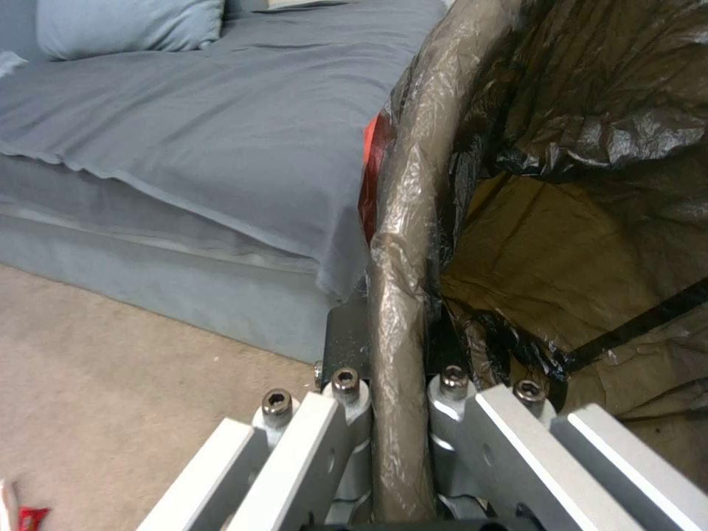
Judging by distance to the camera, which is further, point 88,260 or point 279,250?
point 88,260

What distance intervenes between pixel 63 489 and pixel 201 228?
37.2cm

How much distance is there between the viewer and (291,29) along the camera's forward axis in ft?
2.717

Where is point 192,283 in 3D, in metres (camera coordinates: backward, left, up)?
(-0.621, 0.274, -0.016)

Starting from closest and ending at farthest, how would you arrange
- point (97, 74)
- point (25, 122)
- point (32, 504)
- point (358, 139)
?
1. point (358, 139)
2. point (32, 504)
3. point (25, 122)
4. point (97, 74)

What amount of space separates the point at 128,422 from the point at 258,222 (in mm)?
382

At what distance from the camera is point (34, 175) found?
588mm

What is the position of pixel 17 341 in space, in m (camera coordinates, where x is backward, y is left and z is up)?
(-0.749, 0.697, -0.109)

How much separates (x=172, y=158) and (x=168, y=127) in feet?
0.322

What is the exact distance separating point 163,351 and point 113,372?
0.303ft

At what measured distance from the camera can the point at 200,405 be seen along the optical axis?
1.960ft

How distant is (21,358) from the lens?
715mm

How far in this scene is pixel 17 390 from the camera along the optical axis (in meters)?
0.666

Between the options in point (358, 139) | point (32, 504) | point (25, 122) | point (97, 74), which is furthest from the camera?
point (97, 74)

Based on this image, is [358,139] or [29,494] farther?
[29,494]

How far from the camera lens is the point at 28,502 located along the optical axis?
1.737 ft

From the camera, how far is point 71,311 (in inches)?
31.09

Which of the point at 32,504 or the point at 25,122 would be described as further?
the point at 25,122

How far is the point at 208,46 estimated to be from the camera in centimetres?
84.2

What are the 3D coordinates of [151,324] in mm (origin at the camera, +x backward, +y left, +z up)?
(-730, 406, -81)

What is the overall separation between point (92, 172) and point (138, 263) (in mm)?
186

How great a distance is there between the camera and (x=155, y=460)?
54.6 centimetres

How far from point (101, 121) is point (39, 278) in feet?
1.570
